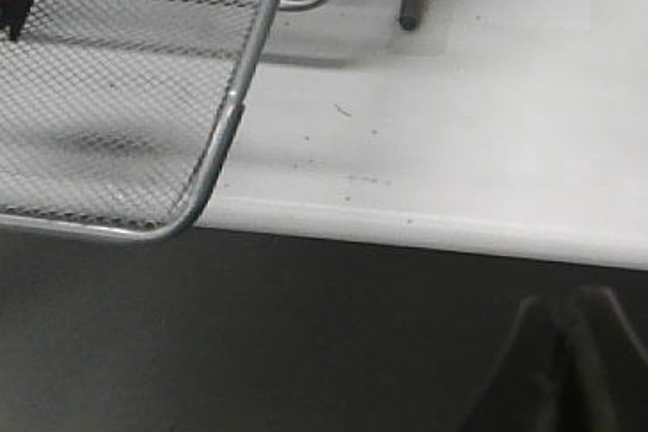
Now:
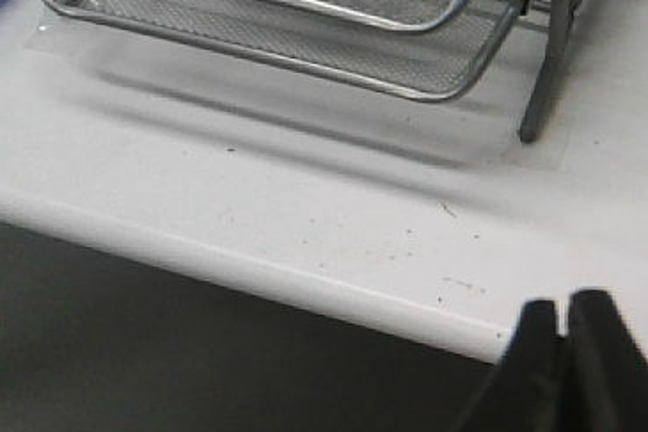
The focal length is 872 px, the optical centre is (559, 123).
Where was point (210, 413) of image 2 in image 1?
[179, 313]
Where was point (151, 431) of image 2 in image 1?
[126, 340]
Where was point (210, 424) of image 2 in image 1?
[182, 323]
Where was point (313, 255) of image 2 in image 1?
hidden
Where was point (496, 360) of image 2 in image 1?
[411, 244]
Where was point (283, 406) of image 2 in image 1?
[249, 294]
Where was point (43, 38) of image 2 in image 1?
out of view
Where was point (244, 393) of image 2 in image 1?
[208, 290]
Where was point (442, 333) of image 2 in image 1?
[356, 229]
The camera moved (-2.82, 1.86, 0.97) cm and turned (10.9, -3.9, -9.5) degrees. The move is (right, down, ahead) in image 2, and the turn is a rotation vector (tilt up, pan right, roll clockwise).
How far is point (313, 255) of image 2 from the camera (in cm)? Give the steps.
Same point in image 1: hidden, so can't triangulate
Depth by eye ≈ 40.2 cm
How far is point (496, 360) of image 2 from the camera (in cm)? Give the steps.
Same point in image 1: (411, 244)
Lens distortion: small
With the camera's turn undone = (411, 244) rotated by (-10.9, 3.9, 9.5) degrees = (434, 394)
Shift in x = 434 − 496 = -62 px
Pixels from centre = 434 − 559 = -125 px
Depth = (focal length × move right − pixels from centre × move ahead) ÷ shift = (872 × (-2.82) − (-125) × 0.97) ÷ (-62) = (-2459.04 − (-121.25)) ÷ (-62) = -2337.79 ÷ (-62) = 37.7 cm
